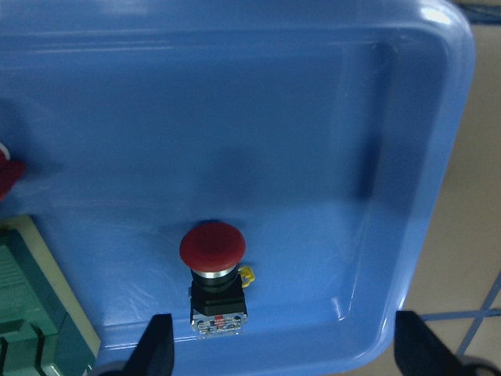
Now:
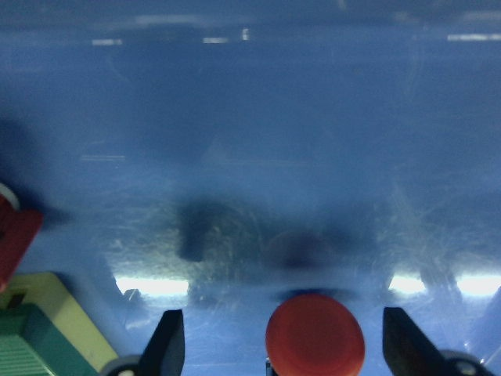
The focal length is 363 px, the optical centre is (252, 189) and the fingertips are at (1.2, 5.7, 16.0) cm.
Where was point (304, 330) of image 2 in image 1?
[205, 238]
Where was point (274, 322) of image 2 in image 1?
[185, 239]
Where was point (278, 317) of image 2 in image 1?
[187, 236]
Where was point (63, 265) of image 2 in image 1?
[34, 210]
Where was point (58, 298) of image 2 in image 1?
[32, 234]
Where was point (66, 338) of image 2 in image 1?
[38, 266]
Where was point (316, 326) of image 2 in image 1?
[213, 235]
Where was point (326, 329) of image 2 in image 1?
[219, 236]
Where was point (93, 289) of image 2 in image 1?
[55, 230]
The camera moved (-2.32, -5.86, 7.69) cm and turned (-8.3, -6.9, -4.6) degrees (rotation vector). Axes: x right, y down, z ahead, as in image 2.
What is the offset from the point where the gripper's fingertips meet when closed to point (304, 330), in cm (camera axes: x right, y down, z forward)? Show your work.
Same point in image 1: (205, 238)
Lens distortion: small
Without the rotation = (205, 238) rotated by (8.3, 6.9, 4.6) degrees = (248, 183)
Parallax in y = 183 - 330 = -147 px
Pixels from centre = 183 - 189 = -6 px
Depth = (focal length * move down - pixels from centre * move ahead) / parallax = (363 * (-5.86) - (-6) * 7.69) / (-147) = (-2127.18 - (-46.14)) / (-147) = -2081.04 / (-147) = 14.2 cm
Right of the camera = (x - centre x) * depth / focal length = (304 - 252) * 14.2 / 363 = 2.0 cm
Down from the camera = (y - centre y) * depth / focal length = (330 - 189) * 14.2 / 363 = 5.5 cm
From the fingertips = (right, down, depth) - fingertips = (2.0, 5.5, 14.2) - (1.2, 5.7, 16.0) = (0.8, -0.2, -1.8) cm
Between the fingers? yes
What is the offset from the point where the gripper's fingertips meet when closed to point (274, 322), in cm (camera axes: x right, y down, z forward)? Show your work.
Same point in image 1: (185, 239)
Lens distortion: small
Without the rotation = (185, 239) rotated by (8.3, 6.9, 4.6) degrees = (228, 182)
Parallax in y = 182 - 322 = -140 px
Pixels from centre = 182 - 189 = -7 px
Depth = (focal length * move down - pixels from centre * move ahead) / parallax = (363 * (-5.86) - (-7) * 7.69) / (-140) = (-2127.18 - (-53.83)) / (-140) = -2073.35 / (-140) = 14.8 cm
Right of the camera = (x - centre x) * depth / focal length = (274 - 252) * 14.8 / 363 = 0.9 cm
Down from the camera = (y - centre y) * depth / focal length = (322 - 189) * 14.8 / 363 = 5.4 cm
From the fingertips = (right, down, depth) - fingertips = (0.9, 5.4, 14.8) - (1.2, 5.7, 16.0) = (-0.3, -0.3, -1.2) cm
Between the fingers? yes
